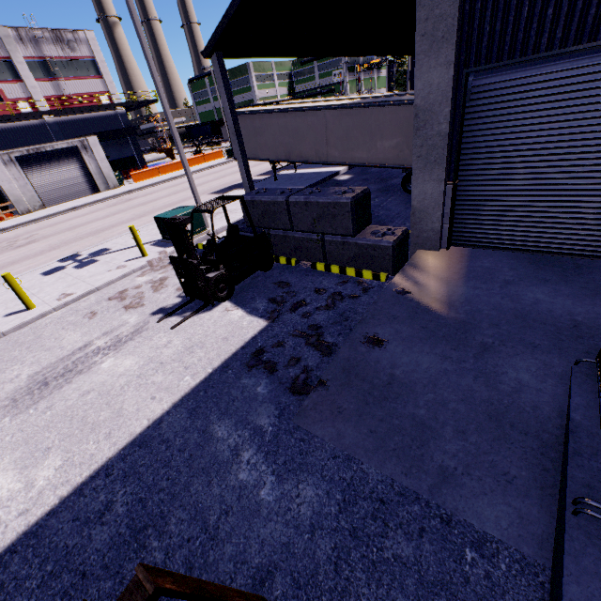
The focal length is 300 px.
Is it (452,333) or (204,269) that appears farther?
(204,269)

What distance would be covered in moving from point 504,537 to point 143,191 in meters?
33.1

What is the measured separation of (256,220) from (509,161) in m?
6.40

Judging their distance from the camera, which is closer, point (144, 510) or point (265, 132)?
point (144, 510)

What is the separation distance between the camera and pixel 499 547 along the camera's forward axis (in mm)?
2855

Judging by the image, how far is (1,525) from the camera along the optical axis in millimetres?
3832

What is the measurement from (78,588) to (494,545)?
424cm

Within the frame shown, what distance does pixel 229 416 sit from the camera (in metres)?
4.66

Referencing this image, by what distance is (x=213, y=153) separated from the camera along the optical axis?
3966 centimetres

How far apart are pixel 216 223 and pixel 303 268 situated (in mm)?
6893

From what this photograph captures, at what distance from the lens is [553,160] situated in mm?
5473

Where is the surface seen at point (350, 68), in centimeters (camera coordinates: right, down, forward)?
(1248, -5772, 7462)

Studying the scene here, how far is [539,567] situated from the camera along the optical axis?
2.69 m

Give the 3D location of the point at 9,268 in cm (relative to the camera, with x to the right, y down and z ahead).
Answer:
(-1364, -152, 1410)

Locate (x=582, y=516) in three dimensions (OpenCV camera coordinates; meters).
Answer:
(2.48, 1.90, 2.64)

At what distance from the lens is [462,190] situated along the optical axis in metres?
6.59

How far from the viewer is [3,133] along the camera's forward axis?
29938 mm

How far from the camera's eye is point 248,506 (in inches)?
139

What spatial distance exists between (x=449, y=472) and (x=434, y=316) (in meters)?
2.55

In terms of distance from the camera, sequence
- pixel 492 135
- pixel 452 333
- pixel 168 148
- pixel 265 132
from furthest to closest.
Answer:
pixel 168 148 > pixel 265 132 > pixel 492 135 > pixel 452 333

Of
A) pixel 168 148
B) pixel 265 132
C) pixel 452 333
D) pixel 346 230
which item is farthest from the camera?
pixel 168 148

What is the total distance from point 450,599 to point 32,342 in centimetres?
966

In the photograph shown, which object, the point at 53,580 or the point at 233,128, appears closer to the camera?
the point at 53,580
